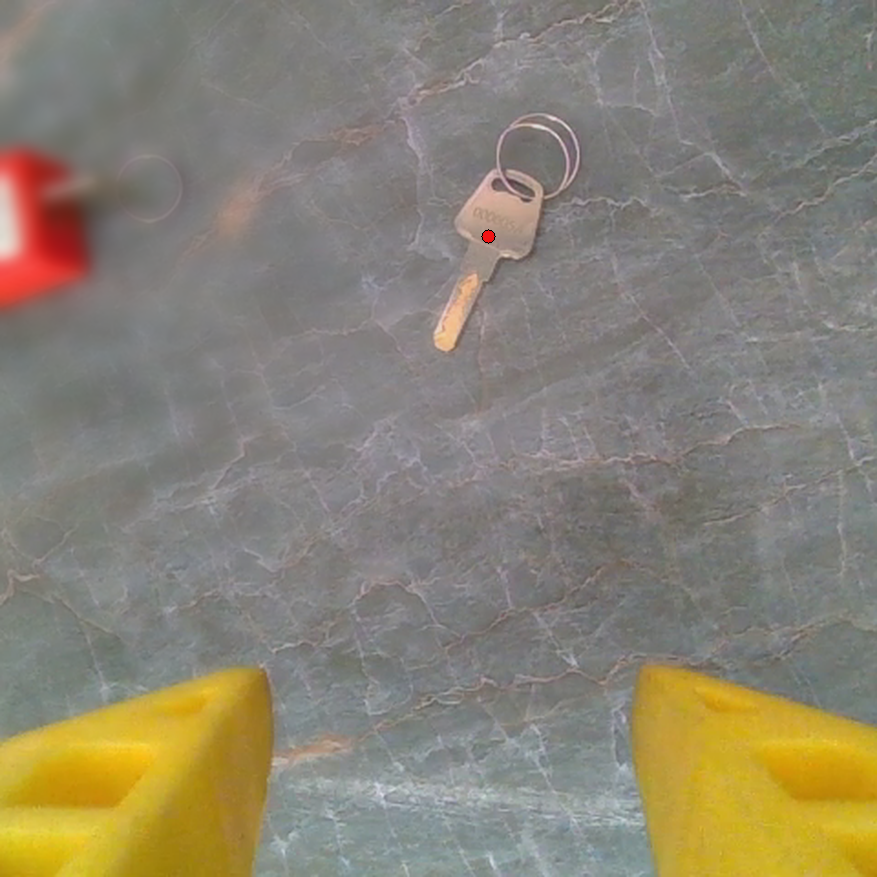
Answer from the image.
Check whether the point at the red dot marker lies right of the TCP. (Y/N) Y.
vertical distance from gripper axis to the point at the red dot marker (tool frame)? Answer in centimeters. up: 3.5
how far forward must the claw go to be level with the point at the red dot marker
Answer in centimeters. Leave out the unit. 13.4
